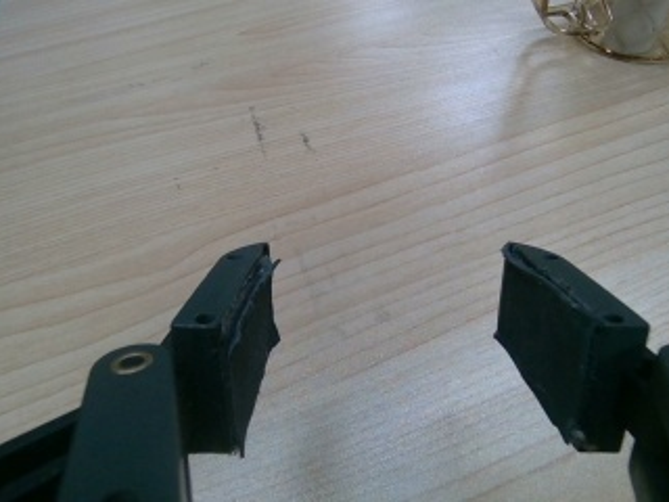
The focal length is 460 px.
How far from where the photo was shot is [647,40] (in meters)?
0.225

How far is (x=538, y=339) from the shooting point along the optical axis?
86 mm

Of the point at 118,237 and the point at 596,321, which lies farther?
the point at 118,237

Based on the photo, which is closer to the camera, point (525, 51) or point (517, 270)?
point (517, 270)

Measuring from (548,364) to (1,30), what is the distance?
1.325ft

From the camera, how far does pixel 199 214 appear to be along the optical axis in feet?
0.651

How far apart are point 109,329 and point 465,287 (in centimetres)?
13.1

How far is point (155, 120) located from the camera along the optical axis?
9.51 inches

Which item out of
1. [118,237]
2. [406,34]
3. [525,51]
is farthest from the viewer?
[406,34]

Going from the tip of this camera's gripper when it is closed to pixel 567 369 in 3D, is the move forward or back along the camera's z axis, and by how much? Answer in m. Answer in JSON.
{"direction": "back", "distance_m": 0.036}

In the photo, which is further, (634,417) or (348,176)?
(348,176)

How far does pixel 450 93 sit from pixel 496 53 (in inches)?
1.81

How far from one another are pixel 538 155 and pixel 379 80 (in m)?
0.094

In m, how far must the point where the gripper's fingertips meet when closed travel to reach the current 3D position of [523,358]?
0.038

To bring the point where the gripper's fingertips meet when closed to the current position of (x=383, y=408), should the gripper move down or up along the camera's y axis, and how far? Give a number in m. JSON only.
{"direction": "down", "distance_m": 0.042}

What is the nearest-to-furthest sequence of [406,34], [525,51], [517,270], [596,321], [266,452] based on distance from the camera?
1. [596,321]
2. [517,270]
3. [266,452]
4. [525,51]
5. [406,34]

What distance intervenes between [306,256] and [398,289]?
0.127ft

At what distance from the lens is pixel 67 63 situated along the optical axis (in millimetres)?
285

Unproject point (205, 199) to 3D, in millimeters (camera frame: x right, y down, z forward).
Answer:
(-57, -23, 203)

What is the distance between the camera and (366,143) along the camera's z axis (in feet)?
0.707

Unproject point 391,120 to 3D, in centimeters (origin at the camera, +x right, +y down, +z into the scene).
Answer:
(2.9, -6.5, 22.4)

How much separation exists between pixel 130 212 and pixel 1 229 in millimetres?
59

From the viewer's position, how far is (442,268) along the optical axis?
0.170 meters

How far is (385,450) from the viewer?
0.134m

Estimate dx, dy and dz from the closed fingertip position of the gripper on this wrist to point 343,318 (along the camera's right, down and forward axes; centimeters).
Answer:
(-0.8, 1.7, 4.8)

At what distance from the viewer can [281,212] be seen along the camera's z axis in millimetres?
194

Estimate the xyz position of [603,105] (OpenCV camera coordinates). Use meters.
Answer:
(0.131, -0.071, 0.217)
